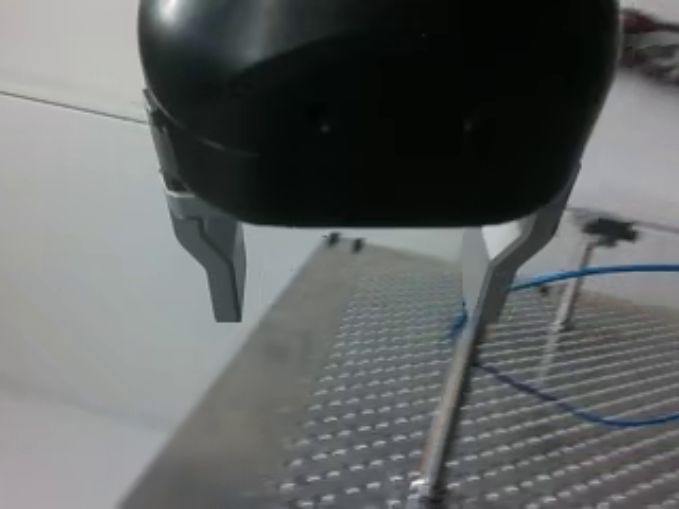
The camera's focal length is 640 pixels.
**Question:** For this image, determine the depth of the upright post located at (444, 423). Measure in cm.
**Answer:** It's 30.9 cm away.

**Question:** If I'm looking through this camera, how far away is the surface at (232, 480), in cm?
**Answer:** Around 29.9 cm.

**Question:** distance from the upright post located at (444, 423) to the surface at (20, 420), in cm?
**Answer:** Straight line: 132.3 cm.

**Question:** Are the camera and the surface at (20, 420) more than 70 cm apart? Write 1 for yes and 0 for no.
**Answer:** 1

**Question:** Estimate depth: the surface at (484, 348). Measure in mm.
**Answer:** Maybe 525 mm.

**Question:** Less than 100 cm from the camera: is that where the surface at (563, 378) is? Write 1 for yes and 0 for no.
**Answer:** 1

